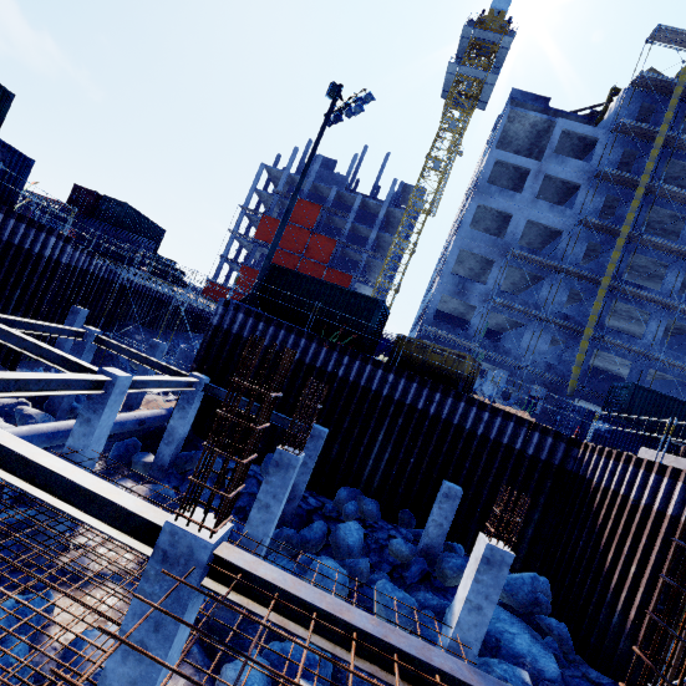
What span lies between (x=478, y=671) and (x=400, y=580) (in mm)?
9579

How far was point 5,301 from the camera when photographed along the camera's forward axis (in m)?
16.3

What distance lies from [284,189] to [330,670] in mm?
68151

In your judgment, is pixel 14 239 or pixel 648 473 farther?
pixel 14 239

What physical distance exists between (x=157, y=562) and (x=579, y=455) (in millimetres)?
15906

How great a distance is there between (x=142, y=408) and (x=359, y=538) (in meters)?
14.5

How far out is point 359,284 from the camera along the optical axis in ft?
193

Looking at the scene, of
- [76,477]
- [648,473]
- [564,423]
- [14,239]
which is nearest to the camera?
[76,477]

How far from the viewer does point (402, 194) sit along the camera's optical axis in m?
71.0

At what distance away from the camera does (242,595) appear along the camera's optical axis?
4393 millimetres

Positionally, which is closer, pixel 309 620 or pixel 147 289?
pixel 309 620

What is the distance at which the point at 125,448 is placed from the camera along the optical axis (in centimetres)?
1559

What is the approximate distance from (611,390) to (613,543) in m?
19.0

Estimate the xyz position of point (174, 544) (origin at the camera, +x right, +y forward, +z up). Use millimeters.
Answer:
(-1834, 4235, -2192)

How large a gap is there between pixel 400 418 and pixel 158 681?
509 inches

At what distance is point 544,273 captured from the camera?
105 ft

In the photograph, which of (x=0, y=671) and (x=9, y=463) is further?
(x=0, y=671)

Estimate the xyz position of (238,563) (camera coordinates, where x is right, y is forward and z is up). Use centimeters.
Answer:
(-116, 433, -243)

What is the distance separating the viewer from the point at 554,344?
3636 centimetres

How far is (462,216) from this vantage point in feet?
119

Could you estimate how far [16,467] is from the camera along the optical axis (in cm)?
476

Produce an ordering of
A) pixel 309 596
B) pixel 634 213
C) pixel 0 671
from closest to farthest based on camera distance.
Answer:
pixel 309 596 < pixel 0 671 < pixel 634 213

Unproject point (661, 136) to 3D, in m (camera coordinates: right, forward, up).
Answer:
(22.90, 29.99, 14.91)
